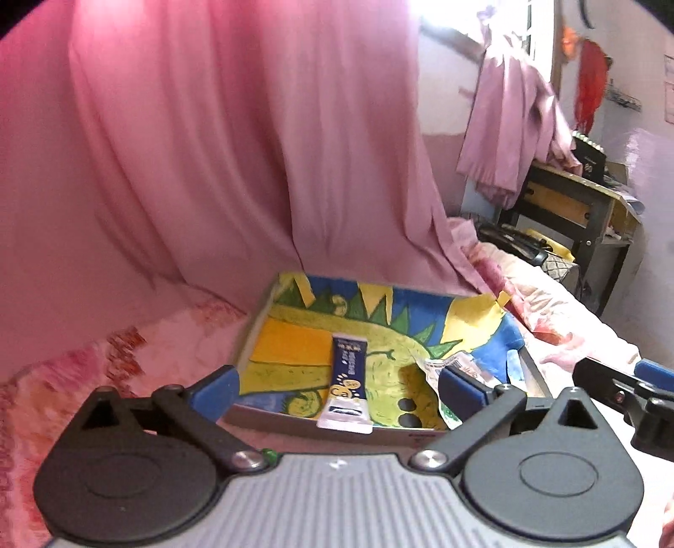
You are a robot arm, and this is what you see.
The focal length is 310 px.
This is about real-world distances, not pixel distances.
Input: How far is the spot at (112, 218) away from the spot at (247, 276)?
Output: 9.3 in
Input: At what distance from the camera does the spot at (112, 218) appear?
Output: 14.1 in
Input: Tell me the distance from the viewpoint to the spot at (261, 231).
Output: 19.6 in
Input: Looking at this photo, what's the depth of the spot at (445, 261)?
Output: 22.6 in
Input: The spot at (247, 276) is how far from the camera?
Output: 18.8 in
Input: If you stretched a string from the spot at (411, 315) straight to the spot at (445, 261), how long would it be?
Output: 7.2 in
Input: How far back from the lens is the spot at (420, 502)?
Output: 1.9 in
